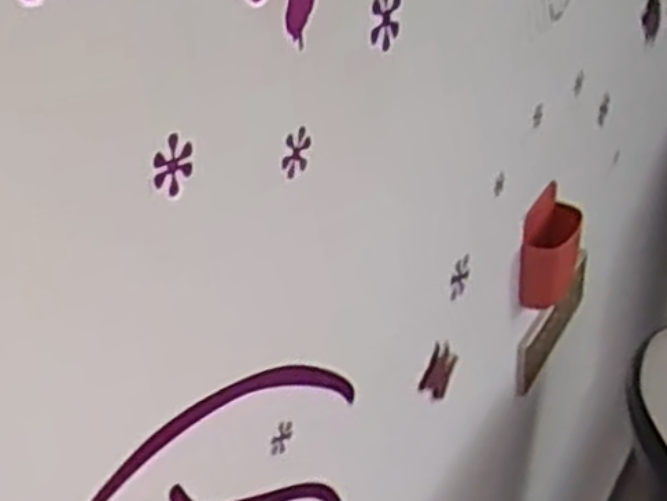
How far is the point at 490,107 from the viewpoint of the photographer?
76.3 centimetres

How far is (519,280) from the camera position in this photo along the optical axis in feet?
2.92

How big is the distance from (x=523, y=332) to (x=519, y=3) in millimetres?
342

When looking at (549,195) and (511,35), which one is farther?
(549,195)

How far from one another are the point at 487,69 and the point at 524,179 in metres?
0.13

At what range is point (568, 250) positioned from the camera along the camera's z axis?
3.004ft

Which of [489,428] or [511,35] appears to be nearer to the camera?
[511,35]

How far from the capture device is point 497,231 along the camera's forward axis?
0.82 meters

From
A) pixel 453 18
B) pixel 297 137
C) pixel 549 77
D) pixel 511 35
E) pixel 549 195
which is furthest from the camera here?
pixel 549 195

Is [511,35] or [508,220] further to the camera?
[508,220]

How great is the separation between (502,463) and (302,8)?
27.55 inches

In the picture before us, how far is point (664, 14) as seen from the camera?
3.705 ft

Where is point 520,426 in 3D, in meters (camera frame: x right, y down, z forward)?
(0.205, 0.192, 1.032)

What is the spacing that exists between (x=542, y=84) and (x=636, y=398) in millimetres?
318

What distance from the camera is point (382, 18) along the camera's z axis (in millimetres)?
540

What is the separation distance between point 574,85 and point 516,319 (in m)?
0.23

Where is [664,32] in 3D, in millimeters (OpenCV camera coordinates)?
(397, -261, 1148)

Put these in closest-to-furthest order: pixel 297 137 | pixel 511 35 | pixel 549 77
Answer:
pixel 297 137 → pixel 511 35 → pixel 549 77

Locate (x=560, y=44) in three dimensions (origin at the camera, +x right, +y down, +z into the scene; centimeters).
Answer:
(19.7, -17.8, 82.9)

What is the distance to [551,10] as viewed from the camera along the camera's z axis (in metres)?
0.80

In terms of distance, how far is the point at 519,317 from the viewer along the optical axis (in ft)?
3.03

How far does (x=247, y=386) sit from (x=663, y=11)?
0.83 m

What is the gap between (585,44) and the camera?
2.873ft
